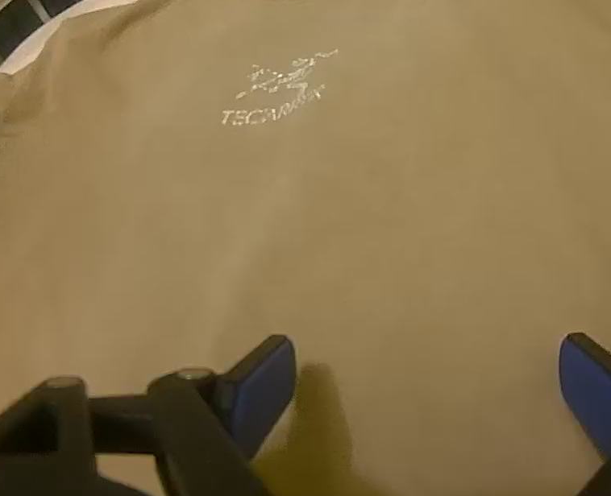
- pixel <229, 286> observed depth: 7.7 inches
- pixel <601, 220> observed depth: 6.1 inches
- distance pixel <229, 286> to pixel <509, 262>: 3.5 inches
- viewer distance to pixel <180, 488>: 2.7 inches
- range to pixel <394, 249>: 7.0 inches
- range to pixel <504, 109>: 7.7 inches
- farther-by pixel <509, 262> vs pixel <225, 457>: 3.4 inches
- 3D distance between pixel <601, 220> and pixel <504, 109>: 2.4 inches
